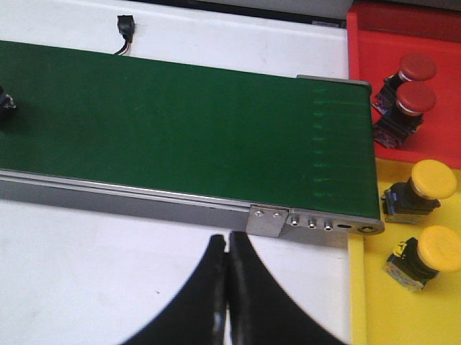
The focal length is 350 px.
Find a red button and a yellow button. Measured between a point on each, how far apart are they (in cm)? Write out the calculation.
Red button: at (418, 67), depth: about 37.5 cm
Yellow button: at (439, 244), depth: about 28.2 cm
Offset in the image plane: about 16.7 cm
Depth offset = 37.5 - 28.2 = 9.3 cm
Straight-line distance = sqrt(offset in the image plane^2 + depth offset^2) = sqrt(16.7^2 + 9.3^2) = 19.1 cm
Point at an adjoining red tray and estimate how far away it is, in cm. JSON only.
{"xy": [385, 31], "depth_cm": 51.5}
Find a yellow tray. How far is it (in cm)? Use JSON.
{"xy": [390, 315], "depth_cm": 32.5}
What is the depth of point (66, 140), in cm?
32.8
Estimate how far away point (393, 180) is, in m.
0.392
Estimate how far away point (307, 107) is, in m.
0.356
